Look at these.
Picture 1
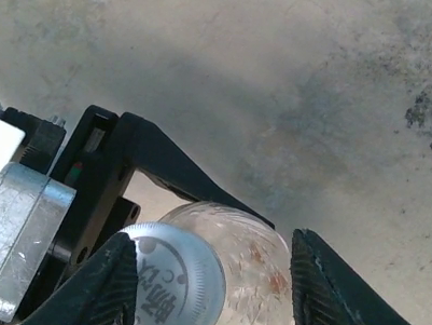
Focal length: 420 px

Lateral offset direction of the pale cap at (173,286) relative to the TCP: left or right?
left
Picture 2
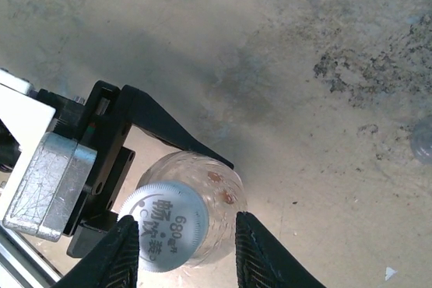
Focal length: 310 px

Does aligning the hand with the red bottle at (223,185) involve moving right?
yes
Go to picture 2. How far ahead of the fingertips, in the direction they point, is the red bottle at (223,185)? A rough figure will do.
7 cm
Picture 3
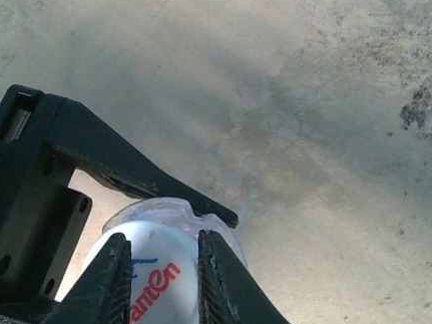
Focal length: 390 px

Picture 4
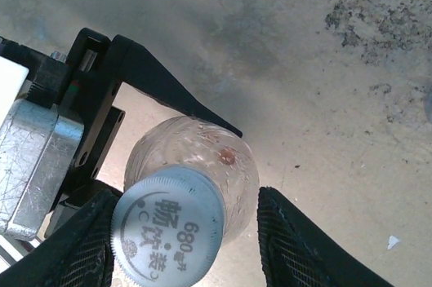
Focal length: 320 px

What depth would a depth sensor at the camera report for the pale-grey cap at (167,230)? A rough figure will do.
8 cm
